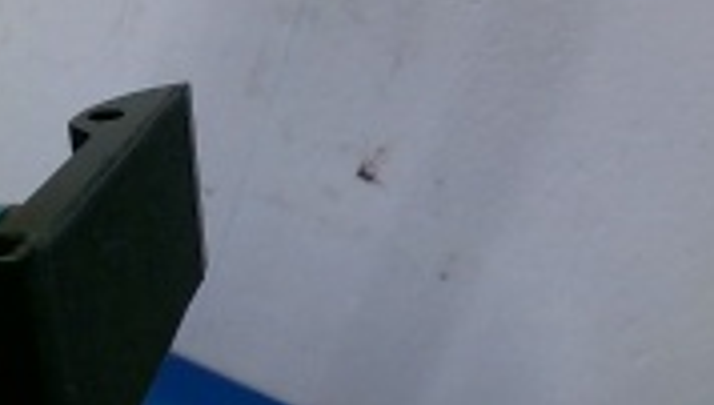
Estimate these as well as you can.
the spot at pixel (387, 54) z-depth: 0.29m
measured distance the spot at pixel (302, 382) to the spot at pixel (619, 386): 0.11m
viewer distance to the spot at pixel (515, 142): 0.28m
